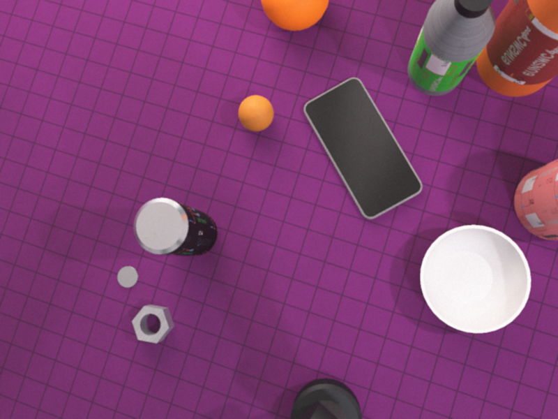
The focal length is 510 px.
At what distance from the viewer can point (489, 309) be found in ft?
1.82

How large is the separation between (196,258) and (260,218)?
0.09m

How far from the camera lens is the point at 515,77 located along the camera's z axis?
0.54m

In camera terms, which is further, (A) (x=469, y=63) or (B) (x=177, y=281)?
(B) (x=177, y=281)

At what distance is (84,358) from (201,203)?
0.757ft

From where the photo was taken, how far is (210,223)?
1.901ft

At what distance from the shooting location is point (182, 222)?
478 mm

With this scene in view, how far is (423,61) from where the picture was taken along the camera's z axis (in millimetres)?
534

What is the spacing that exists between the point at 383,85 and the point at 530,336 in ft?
1.07

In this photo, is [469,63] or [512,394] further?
[512,394]

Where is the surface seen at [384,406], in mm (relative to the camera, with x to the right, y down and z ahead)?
(118, 218, 571)

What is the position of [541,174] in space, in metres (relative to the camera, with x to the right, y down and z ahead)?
(0.262, -0.034, 0.512)

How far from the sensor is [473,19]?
17.78 inches

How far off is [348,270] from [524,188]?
0.21 metres

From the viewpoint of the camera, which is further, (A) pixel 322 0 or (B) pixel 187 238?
(A) pixel 322 0

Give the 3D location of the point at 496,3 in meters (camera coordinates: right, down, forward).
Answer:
(0.256, -0.243, 0.604)

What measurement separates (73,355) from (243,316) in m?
0.21

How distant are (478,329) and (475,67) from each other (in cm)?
29.8

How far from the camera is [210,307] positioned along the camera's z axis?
23.69 inches

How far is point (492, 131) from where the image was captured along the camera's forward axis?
590mm

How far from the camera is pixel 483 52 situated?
0.57m
